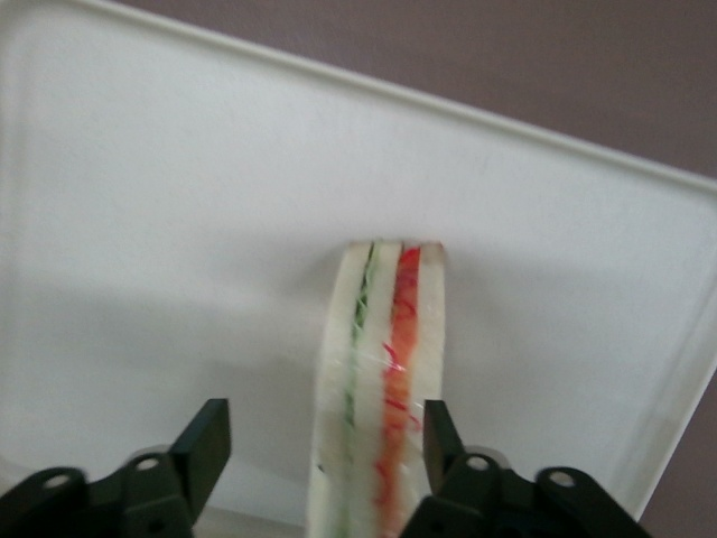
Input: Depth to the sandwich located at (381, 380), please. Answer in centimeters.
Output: Its depth is about 16.9 centimeters.
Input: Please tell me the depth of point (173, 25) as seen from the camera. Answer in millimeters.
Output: Depth: 192 millimeters.
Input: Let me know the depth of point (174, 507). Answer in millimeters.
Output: 88 millimeters or so.
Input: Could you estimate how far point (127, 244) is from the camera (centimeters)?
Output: Its depth is about 21.4 centimeters.
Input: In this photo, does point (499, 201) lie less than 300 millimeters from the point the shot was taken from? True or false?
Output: True.
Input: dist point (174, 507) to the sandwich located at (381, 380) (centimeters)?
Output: approx 9.4 centimeters
